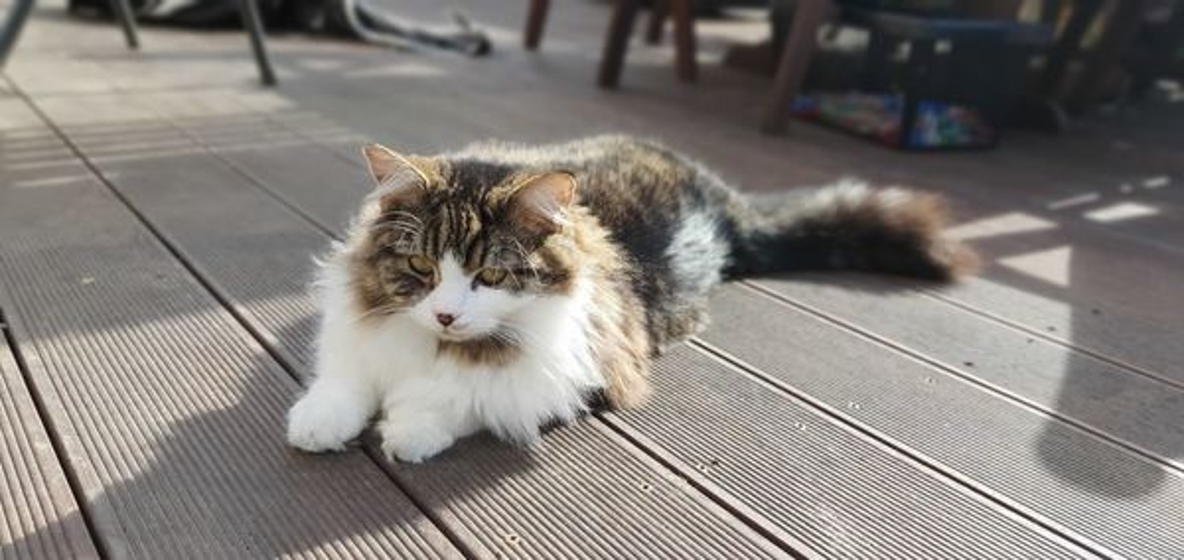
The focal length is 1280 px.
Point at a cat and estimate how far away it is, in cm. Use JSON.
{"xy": [561, 284], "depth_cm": 82.7}
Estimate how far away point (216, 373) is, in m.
0.885
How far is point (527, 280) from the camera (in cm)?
81.0
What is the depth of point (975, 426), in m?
0.893
